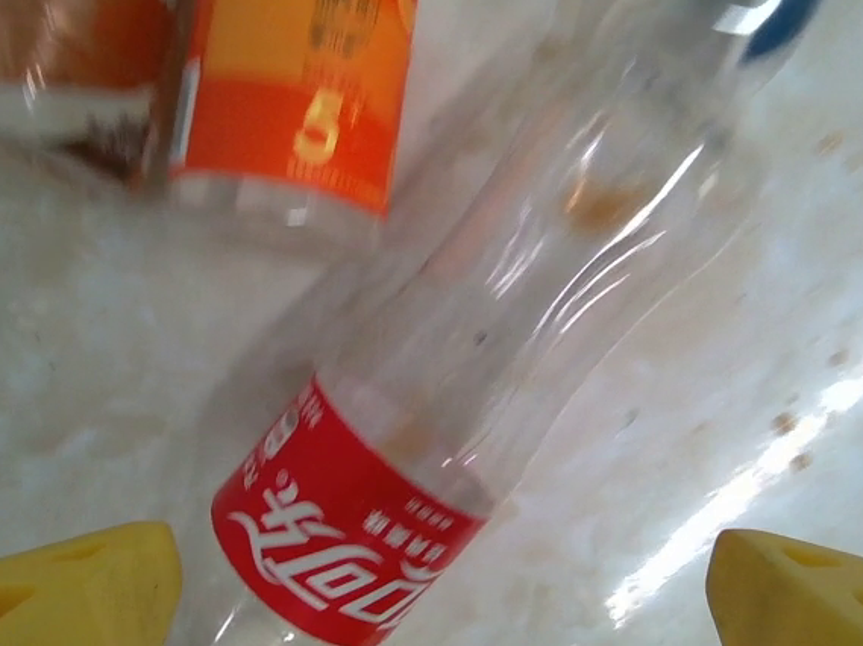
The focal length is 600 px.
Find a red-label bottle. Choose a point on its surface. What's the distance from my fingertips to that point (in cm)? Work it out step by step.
Where the fingertips would meet: pixel (443, 556), depth ≈ 9.4 cm
Red-label bottle: pixel (404, 486), depth ≈ 13.6 cm
Forward = object depth − fingertip depth = 13.6 − 9.4 = 4.2 cm
Right of the fingertips ≈ -0.9 cm
Down from the fingertips ≈ -0.1 cm
Total distance = √(forward² + right² + down²) = √(4.2² + (-0.9)² + (-0.1)²) = 4.3 cm
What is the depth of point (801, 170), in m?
0.186
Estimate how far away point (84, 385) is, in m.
0.206
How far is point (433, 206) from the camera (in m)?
0.195
